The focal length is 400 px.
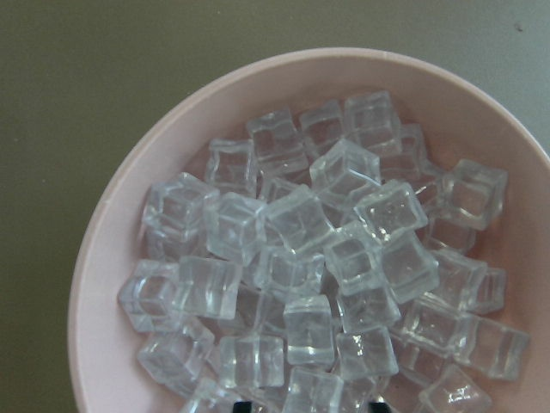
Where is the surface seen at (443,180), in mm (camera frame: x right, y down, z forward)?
(77, -11, 183)

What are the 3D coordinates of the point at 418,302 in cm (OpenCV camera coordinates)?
(6.5, 4.4, 18.1)

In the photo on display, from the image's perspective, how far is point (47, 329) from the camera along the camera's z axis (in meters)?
0.220

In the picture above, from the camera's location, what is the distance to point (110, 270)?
15.2 cm

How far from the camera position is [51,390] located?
0.716 feet

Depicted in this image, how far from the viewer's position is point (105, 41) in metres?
0.232

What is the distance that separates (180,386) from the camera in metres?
0.174

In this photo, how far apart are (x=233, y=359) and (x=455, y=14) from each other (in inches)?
10.16

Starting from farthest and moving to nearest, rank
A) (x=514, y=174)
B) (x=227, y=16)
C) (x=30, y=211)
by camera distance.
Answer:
(x=227, y=16) → (x=30, y=211) → (x=514, y=174)

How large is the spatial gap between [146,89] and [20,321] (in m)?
0.148

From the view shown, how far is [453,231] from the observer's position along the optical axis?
18.6 cm

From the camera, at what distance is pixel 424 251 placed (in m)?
0.176

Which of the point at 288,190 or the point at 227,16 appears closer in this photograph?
the point at 288,190

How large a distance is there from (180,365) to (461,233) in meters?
0.140

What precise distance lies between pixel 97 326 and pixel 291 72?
0.119 metres

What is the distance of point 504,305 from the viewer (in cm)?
19.1

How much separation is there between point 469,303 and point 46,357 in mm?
221

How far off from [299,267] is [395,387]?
7.9cm

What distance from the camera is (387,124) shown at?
17.3 centimetres

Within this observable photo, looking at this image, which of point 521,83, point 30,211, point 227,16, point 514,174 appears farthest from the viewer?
point 521,83

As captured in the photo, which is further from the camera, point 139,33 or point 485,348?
point 139,33

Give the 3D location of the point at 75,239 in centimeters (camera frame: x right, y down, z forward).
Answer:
(-11.3, 1.9, 22.4)

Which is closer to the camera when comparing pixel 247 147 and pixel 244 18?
pixel 247 147
